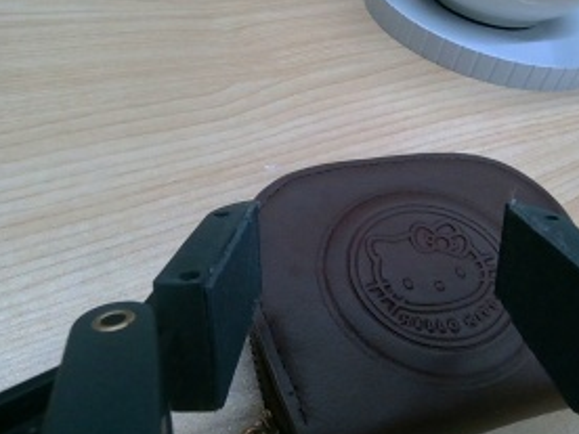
farther of the brown leather coin pouch located at (414, 273) and point (173, 166) - point (173, 166)
3D distance between point (286, 271) and the brown leather coin pouch located at (414, 273) - 3.6 cm
point (288, 206) distance from lens - 13.9 cm
